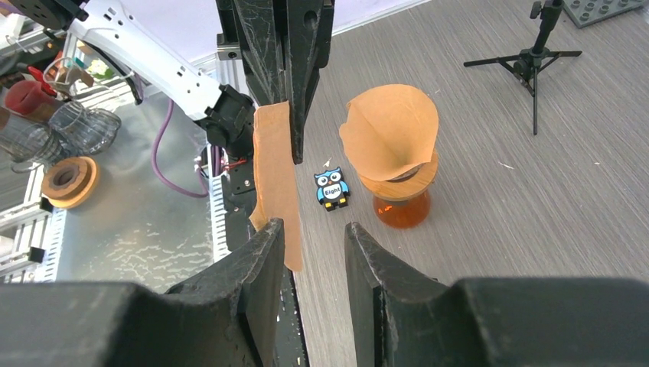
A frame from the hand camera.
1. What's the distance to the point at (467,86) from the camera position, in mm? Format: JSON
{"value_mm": 603}
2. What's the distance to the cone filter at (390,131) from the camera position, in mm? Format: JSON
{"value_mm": 398}
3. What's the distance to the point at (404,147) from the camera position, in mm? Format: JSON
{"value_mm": 402}
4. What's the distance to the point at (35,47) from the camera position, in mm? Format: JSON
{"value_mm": 1048}
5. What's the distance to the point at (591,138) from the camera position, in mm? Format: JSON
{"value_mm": 508}
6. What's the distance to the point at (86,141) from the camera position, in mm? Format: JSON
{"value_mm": 723}
